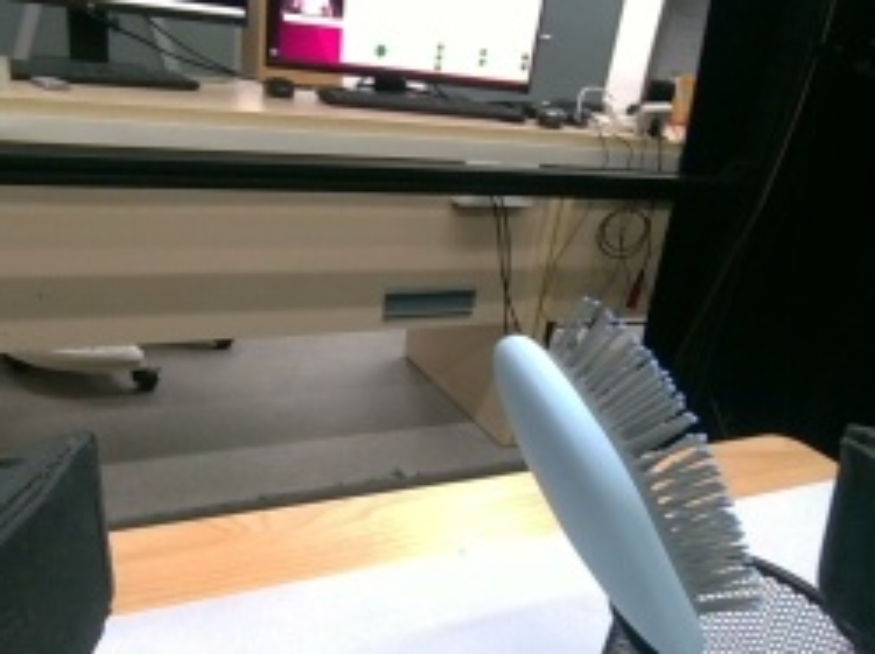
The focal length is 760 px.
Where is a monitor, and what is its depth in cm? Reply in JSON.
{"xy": [393, 36], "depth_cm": 162.3}
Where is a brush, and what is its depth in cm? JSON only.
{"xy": [617, 459], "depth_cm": 18.1}
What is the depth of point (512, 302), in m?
1.68
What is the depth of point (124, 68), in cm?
151.2
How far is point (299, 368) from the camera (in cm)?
215.0
